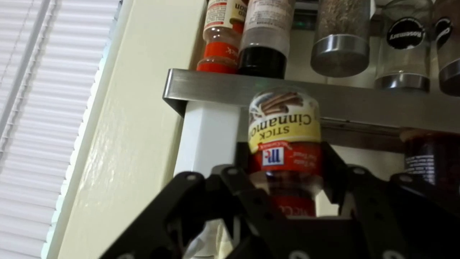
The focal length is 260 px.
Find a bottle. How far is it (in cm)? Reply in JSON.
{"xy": [264, 47], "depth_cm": 21.8}
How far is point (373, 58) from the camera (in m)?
0.28
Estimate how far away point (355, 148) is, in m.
0.26
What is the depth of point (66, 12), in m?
0.43
